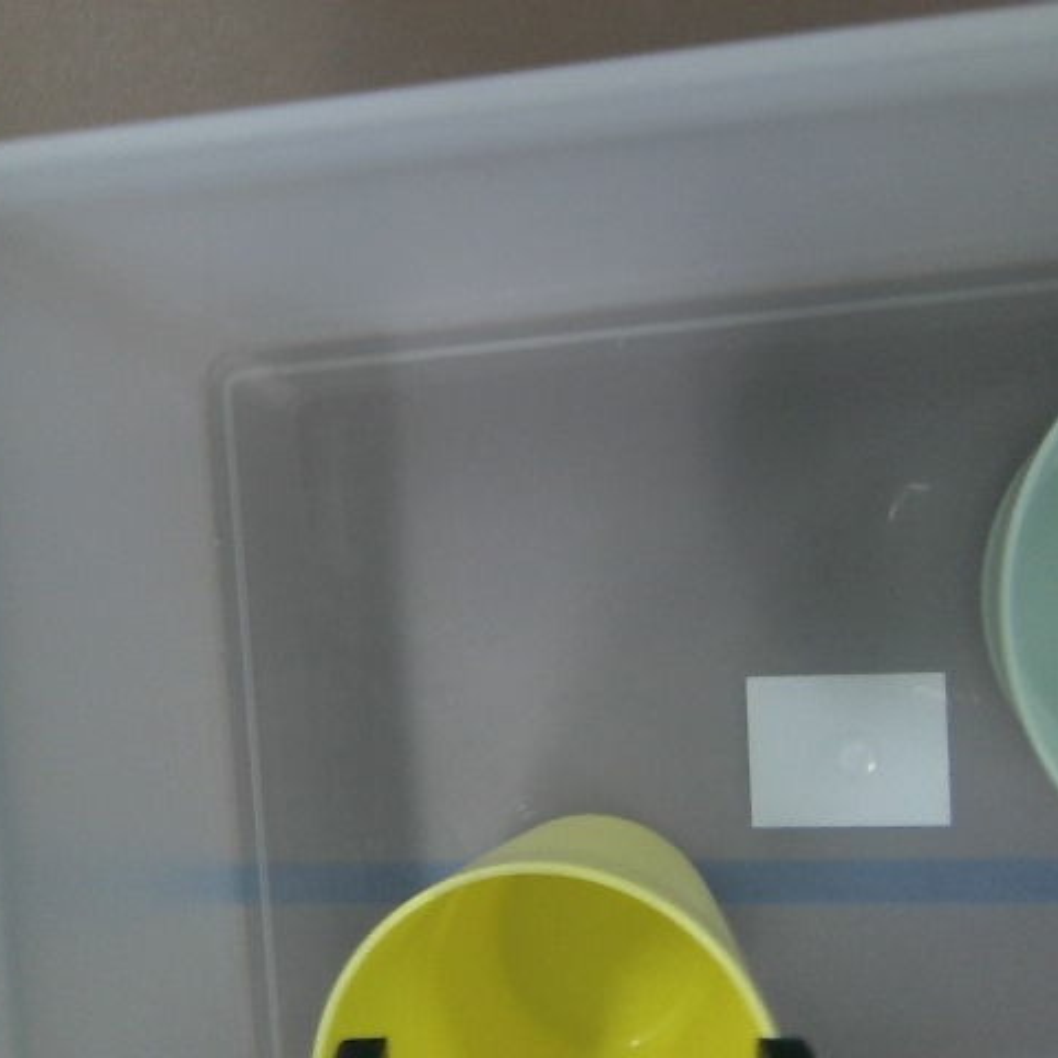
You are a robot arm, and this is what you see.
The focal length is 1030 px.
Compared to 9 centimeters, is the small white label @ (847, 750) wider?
No.
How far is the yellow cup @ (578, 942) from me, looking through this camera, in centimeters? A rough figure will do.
24
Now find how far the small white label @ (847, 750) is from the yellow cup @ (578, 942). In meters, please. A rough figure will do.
0.08
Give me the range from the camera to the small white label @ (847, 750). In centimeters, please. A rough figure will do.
24
